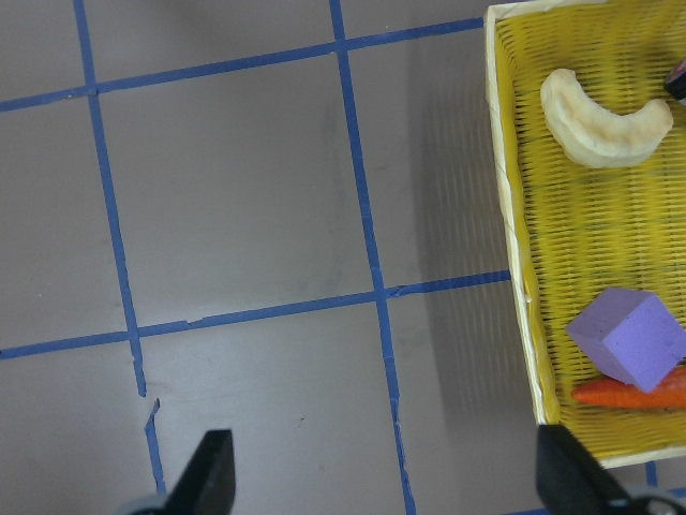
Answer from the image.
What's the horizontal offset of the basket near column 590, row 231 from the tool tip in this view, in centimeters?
right: 21.3 cm
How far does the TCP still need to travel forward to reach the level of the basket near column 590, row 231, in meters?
around 0.312 m
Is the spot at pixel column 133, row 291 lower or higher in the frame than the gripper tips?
higher
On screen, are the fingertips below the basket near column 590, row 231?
yes
